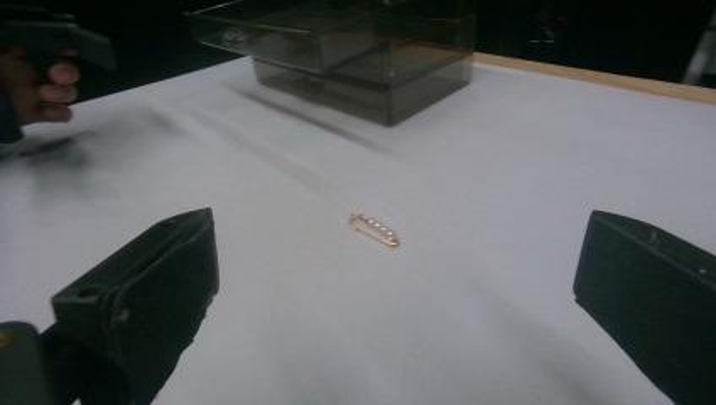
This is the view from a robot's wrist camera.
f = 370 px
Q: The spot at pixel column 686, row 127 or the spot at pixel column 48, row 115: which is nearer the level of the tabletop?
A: the spot at pixel column 686, row 127
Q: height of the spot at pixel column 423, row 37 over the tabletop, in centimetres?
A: 6.9 cm
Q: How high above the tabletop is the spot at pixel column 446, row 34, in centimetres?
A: 6.4 cm
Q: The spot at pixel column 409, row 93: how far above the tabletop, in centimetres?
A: 2.5 cm
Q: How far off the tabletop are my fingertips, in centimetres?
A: 8.0 cm
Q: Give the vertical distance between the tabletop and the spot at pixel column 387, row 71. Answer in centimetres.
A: 5.2 cm
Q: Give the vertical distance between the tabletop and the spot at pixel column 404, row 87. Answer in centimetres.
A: 3.3 cm
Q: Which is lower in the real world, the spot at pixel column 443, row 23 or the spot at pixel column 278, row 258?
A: the spot at pixel column 278, row 258
